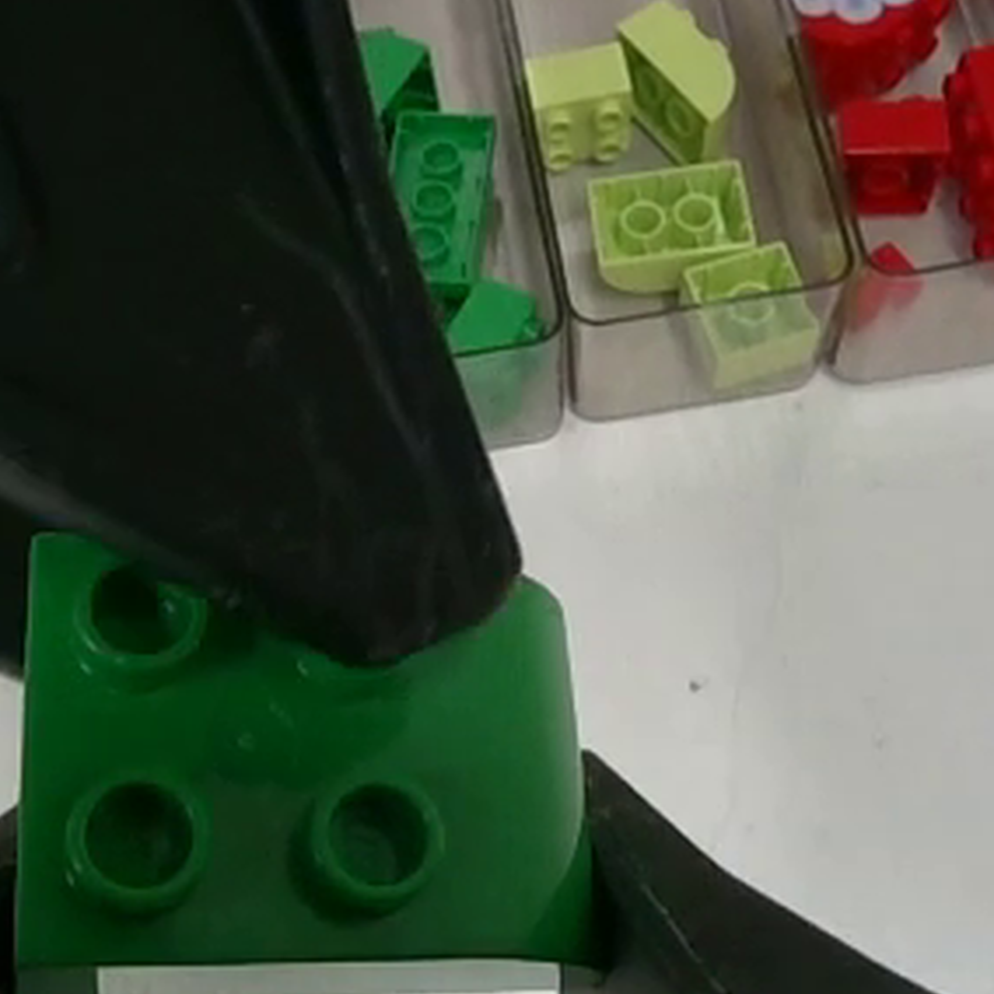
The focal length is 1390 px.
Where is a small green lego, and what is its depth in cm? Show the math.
Position in the image: (680, 71)
Opposite edges: (663, 0), (701, 160)
Span in the image = sqrt((701 - 663)**2 + (160 - 0)**2) = 164 px
Physical span ~ 5.2 cm
Distance from the camera = focal length * physical span / span in the image = 1390 * 5.2 / 164 = 44.1 cm
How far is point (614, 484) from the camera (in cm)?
41.8
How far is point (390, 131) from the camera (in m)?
0.443
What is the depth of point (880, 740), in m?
0.381
